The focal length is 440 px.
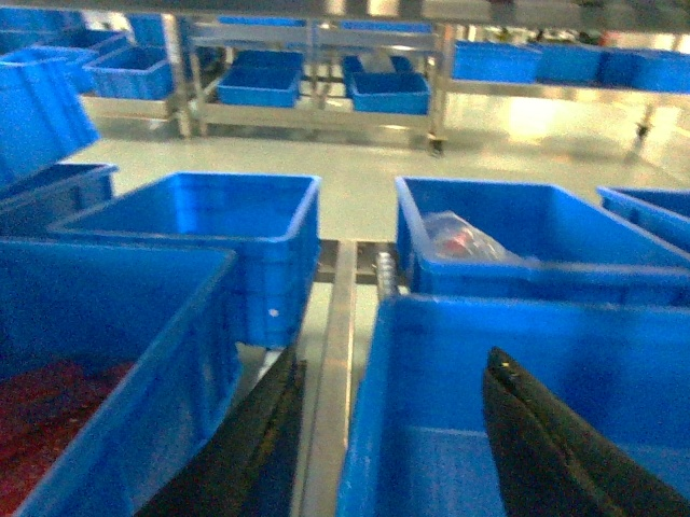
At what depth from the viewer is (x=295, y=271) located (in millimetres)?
618

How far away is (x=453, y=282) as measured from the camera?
20.35 inches

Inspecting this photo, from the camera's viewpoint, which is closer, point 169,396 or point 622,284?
point 169,396

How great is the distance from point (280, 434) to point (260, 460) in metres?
0.011

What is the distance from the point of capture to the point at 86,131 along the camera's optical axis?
87.2cm

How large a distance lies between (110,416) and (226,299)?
24.1cm

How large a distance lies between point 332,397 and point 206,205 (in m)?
0.616

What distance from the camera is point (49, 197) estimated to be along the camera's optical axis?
74.8 centimetres

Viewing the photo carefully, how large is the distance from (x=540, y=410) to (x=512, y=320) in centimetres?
36.0

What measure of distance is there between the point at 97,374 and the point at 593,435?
0.594 meters

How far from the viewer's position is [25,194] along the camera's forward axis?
2.297 ft

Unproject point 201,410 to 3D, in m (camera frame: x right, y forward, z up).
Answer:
(-0.153, 0.430, -0.142)

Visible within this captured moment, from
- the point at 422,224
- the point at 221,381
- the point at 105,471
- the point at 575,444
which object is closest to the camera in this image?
the point at 575,444

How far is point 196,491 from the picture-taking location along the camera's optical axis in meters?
0.063

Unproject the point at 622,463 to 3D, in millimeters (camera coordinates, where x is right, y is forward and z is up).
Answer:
(42, 67, -30)

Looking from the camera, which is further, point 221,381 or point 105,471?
point 221,381

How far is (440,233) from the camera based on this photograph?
0.754 meters

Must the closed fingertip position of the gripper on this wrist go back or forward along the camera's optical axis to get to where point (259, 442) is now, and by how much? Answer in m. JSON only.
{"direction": "back", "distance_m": 0.027}

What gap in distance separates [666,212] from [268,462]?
884 mm

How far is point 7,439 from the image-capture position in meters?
0.398

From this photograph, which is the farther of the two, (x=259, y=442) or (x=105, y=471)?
(x=105, y=471)

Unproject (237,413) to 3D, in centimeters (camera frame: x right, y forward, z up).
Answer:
(-2.1, 7.8, -2.6)

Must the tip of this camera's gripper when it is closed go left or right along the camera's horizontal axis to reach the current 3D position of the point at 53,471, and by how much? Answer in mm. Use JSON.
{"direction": "left", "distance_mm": 160}

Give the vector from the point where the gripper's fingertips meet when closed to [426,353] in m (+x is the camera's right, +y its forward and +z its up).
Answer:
(0.063, 0.336, -0.063)

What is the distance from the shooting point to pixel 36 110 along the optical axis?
755 millimetres

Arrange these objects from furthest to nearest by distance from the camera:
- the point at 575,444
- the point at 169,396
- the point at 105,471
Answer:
the point at 169,396, the point at 105,471, the point at 575,444

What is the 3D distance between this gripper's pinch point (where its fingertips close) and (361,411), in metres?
0.191
